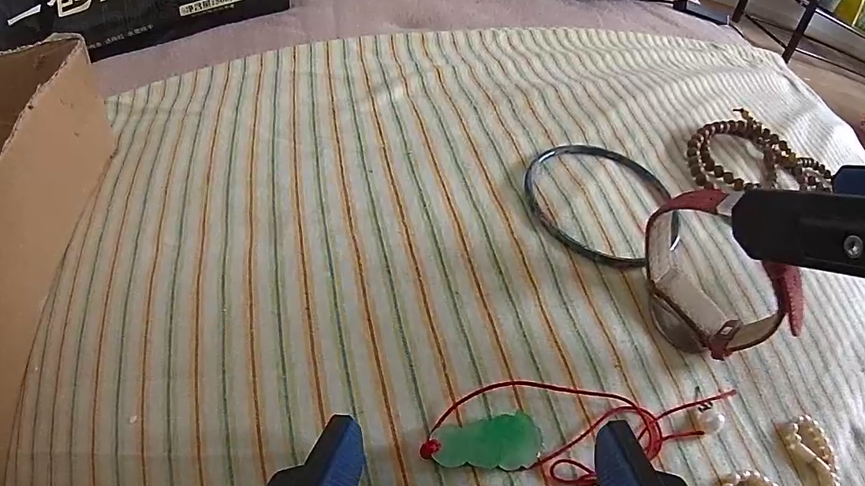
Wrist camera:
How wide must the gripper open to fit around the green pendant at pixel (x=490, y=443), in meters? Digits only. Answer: 0.015
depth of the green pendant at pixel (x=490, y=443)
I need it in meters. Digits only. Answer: 0.132
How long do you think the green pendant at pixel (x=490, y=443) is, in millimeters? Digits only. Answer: 31
